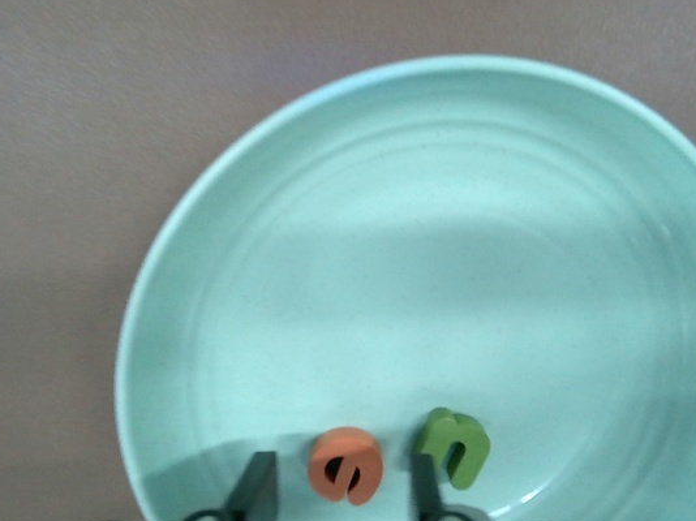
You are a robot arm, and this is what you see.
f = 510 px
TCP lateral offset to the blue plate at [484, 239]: Right: 0.04 metres.
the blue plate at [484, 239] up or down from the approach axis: Up.
